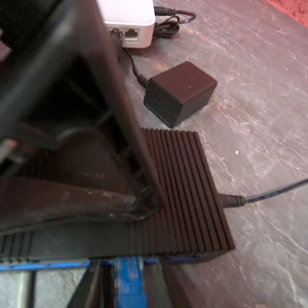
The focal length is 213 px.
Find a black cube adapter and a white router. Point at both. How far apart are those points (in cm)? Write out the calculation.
Black cube adapter: pixel (180, 93), depth ≈ 15.8 cm
White router: pixel (127, 9), depth ≈ 20.1 cm
Offset across the image ≈ 9.5 cm
Depth offset = 20.1 - 15.8 = 4.3 cm
Distance = sqrt(offset across the image^2 + depth offset^2) = sqrt(9.5^2 + 4.3^2) = 10.4 cm
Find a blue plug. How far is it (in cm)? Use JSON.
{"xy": [131, 292], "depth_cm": 8.1}
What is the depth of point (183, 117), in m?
0.17
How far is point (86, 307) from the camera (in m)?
0.06
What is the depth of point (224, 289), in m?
0.12
